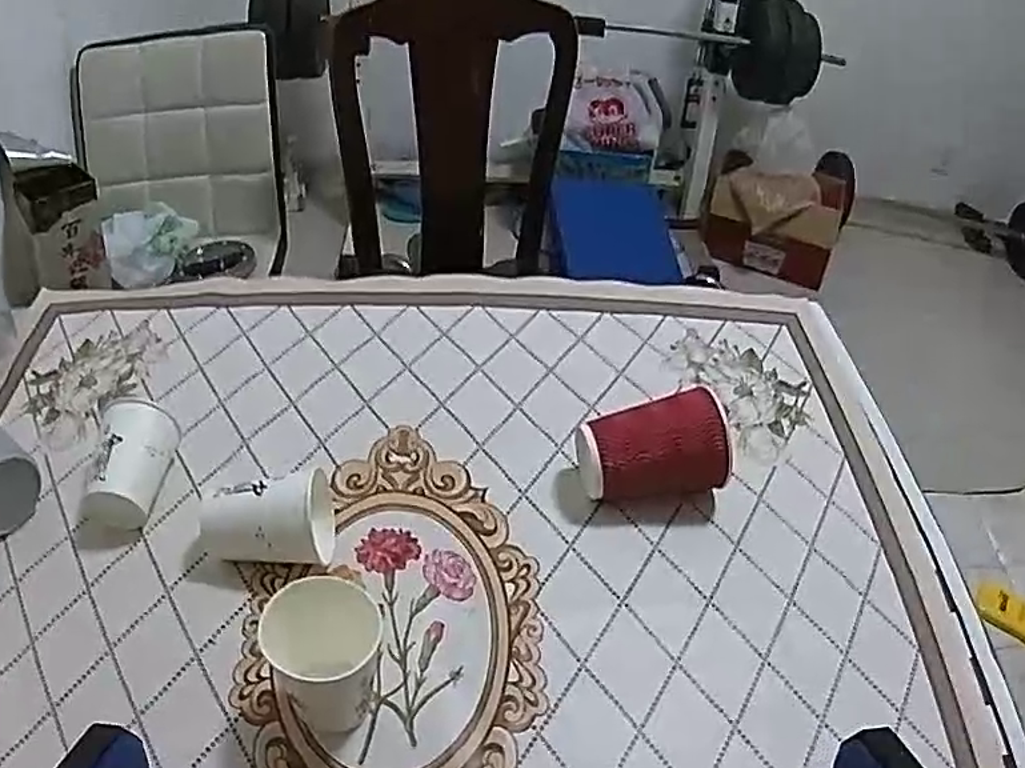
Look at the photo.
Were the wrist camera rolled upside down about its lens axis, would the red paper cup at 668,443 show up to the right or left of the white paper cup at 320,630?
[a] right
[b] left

[b]

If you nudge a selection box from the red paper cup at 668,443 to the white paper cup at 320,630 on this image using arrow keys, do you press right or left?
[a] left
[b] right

[a]

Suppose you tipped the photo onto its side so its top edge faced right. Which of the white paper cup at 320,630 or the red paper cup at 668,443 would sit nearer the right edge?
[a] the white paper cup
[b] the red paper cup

[b]

